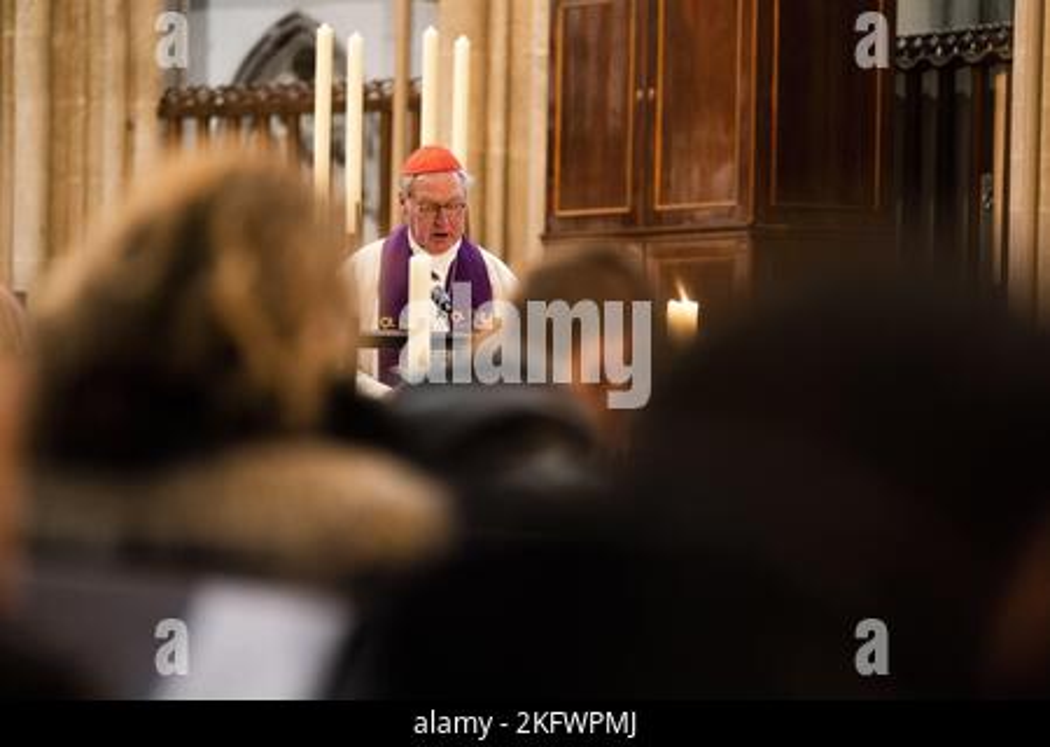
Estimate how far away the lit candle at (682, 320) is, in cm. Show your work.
Opposite edges: (682, 298), (682, 343)
Real size across the view ≈ 6.1 cm
Size in pixels = 343 − 298 = 45 px
Focal length ≈ 4030 px
Distance from the camera = focal length × real size ÷ size in pixels = 4030 × 6.1 ÷ 45 = 546.3 cm
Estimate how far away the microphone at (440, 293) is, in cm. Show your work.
Opposite edges: (432, 270), (449, 315)
Real size across the view ≈ 9.4 cm
Size in pixels = √((449 − 432)² + (315 − 270)²) = 48 px
Distance from the camera = focal length × real size ÷ size in pixels = 4030 × 9.4 ÷ 48 = 789.2 cm
